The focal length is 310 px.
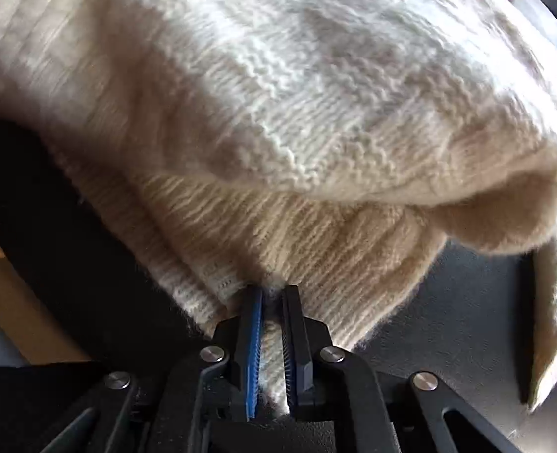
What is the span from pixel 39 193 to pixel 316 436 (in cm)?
19.3

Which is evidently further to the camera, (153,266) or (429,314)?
(429,314)

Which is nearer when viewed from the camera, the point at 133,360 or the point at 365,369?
the point at 365,369

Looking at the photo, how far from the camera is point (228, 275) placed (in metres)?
0.119

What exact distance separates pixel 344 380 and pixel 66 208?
140 mm

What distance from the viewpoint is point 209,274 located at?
12.0 cm

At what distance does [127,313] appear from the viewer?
0.403 ft

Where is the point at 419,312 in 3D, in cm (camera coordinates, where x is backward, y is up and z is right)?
(-15.4, -4.9, 7.9)

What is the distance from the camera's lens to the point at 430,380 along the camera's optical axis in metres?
0.067

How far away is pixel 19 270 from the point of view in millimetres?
114

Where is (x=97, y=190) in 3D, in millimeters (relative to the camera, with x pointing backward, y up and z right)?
(-120, 15, -82)

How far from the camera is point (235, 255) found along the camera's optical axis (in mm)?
117

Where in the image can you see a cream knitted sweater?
[258, 66]

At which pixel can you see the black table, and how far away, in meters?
[466,338], 0.159 meters

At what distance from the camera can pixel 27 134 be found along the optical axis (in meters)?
0.121

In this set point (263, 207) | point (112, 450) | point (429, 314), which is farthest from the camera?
point (429, 314)

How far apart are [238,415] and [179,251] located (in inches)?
2.78

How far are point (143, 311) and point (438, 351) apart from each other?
164mm

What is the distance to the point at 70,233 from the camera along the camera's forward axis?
0.400ft
